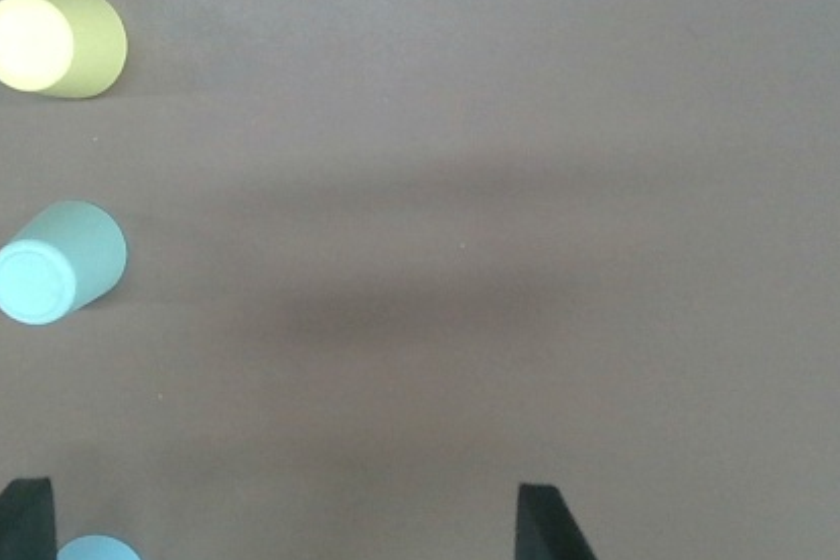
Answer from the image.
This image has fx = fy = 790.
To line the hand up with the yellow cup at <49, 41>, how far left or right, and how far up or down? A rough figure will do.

16cm to the left / 13cm up

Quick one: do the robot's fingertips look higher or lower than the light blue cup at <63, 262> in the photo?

Lower

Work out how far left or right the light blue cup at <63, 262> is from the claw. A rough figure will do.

16cm to the left

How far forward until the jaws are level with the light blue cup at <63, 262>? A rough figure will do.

About 33cm

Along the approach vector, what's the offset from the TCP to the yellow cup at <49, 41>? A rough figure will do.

About 32cm

